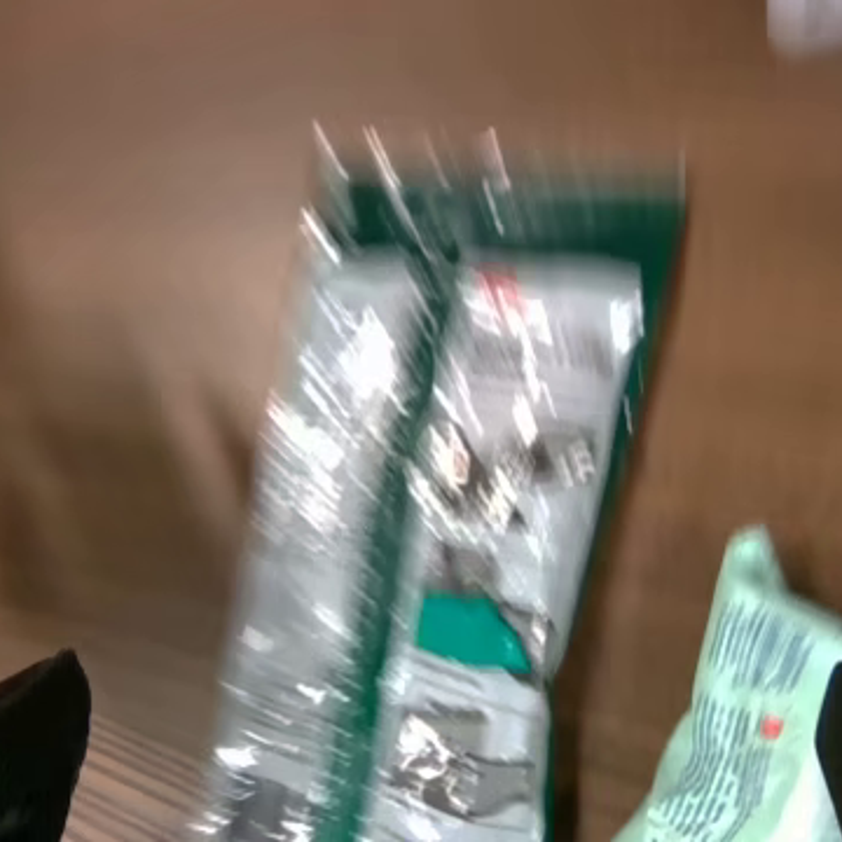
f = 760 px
> For the pale green packet, what's the left/right correction for the gripper? Roughly is fine. Reply in plain English.
Something like 3 inches to the right.
> Along the hand's up/down axis, how far is the pale green packet from the gripper's pointing line? Roughly is fine. Reply in plain English.
Should be 5 inches down.
> Is the gripper going to be short of the pale green packet even after moving 2 inches in the direction it points? Answer yes or no.
Yes.
